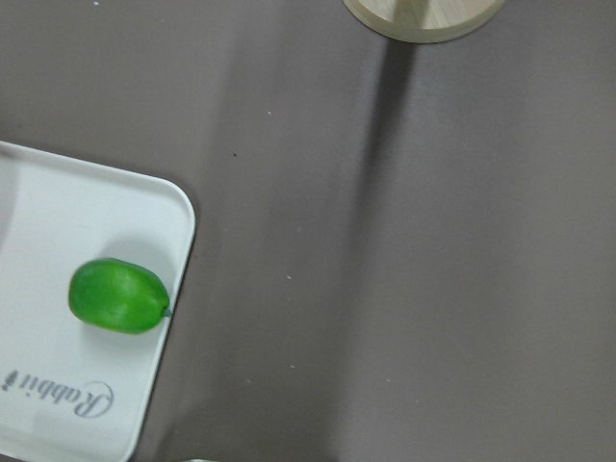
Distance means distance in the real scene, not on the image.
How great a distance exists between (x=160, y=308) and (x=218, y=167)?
11.7 cm

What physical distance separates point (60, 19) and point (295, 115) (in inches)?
8.83

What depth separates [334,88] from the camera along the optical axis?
356mm

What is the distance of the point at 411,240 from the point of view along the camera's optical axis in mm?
335

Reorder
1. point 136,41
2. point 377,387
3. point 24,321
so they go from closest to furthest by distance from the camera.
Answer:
point 377,387 → point 24,321 → point 136,41

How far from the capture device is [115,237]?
34.9 cm

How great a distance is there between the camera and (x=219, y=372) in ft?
1.086

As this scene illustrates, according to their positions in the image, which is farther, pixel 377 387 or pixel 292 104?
pixel 292 104

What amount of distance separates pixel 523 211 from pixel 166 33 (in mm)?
320

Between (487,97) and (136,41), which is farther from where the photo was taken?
(136,41)

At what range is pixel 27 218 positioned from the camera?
0.356 m

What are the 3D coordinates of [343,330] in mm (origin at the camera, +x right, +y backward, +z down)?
(25, -329, 75)

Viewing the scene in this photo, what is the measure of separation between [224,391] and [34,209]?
0.211 metres

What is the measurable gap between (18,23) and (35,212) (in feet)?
0.559

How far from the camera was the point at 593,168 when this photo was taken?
33.3cm

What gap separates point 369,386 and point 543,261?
15.7cm

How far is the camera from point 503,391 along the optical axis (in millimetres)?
316

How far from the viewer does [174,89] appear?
36.5 cm

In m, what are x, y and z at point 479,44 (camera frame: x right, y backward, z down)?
(0.135, -0.353, -0.147)

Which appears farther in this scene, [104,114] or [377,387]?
[104,114]

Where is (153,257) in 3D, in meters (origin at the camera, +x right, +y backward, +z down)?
(-0.120, -0.344, 0.022)

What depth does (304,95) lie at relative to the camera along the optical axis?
1.170ft

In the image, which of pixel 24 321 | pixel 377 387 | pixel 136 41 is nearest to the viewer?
pixel 377 387
